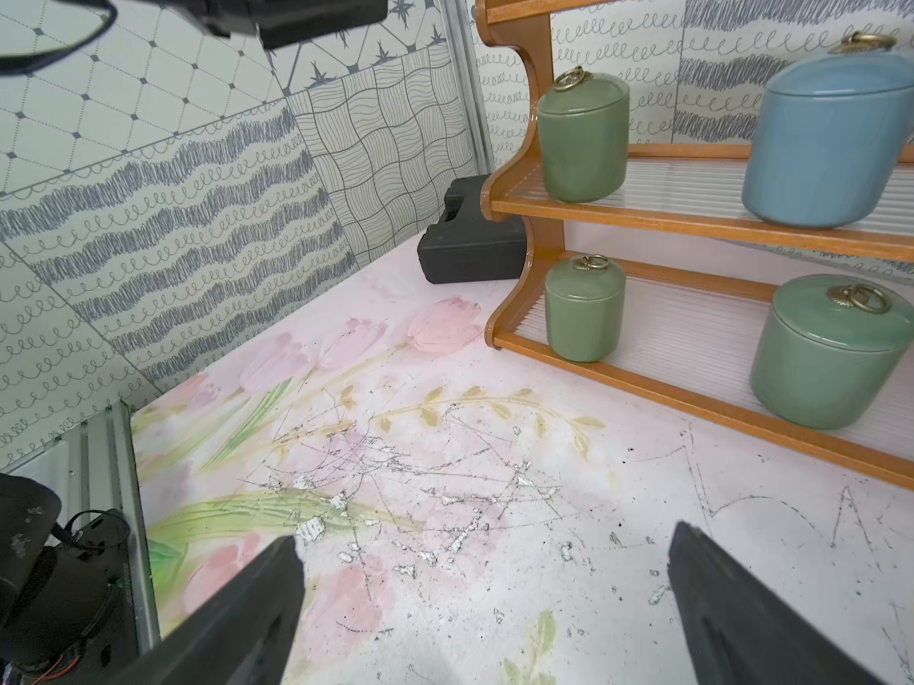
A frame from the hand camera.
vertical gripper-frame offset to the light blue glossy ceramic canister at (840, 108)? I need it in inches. Just 3.8 inches up.
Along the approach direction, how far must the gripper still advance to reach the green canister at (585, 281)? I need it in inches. I'd say 10.6 inches.
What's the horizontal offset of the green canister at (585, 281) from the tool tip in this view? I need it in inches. Something like 3.6 inches to the right.
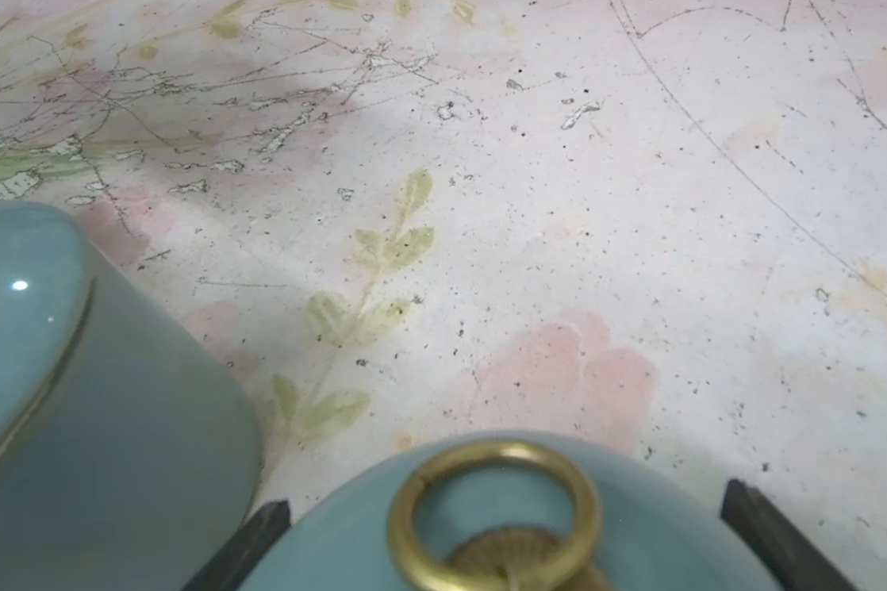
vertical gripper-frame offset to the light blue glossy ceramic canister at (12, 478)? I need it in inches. Just 0.2 inches up.
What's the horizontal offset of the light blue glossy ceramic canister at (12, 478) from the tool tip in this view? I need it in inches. Something like 3.5 inches to the left.
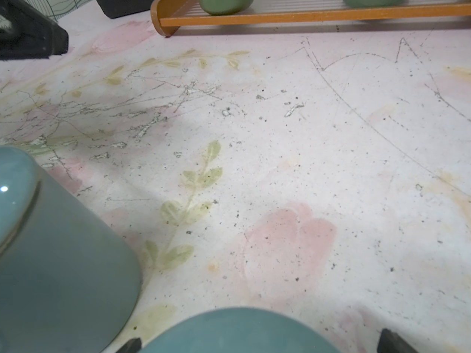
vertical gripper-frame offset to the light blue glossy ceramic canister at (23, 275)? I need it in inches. Just 1.0 inches up.
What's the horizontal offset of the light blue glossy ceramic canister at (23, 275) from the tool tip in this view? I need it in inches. Something like 3.5 inches to the left.
